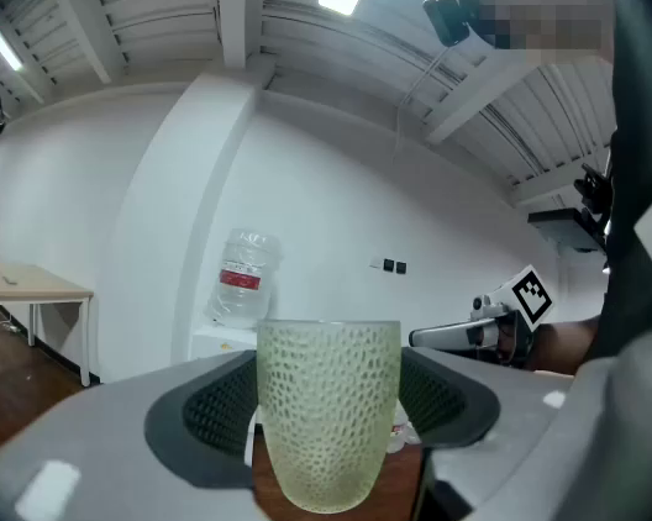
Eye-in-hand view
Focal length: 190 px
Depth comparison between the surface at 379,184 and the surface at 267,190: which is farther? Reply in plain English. Comparing how far the surface at 379,184 and the surface at 267,190 are from the camera, the farther is the surface at 379,184.
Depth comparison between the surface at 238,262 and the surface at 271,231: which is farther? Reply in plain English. Comparing how far the surface at 238,262 and the surface at 271,231 are from the camera, the farther is the surface at 271,231.
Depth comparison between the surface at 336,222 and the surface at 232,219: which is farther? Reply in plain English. Comparing how far the surface at 336,222 and the surface at 232,219 are from the camera, the farther is the surface at 336,222.
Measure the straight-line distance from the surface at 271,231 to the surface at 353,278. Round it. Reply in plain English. The real-world distance between the surface at 271,231 and the surface at 353,278 is approximately 0.7m.
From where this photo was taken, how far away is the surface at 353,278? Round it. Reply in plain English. The z-distance from the camera to the surface at 353,278 is 1.4m.
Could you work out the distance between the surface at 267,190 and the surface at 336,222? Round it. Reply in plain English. In the real scene, the surface at 267,190 and the surface at 336,222 are separated by 0.6m, point to point.
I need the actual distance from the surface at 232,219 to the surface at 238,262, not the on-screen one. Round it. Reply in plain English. From the surface at 232,219 to the surface at 238,262 it is 0.5m.
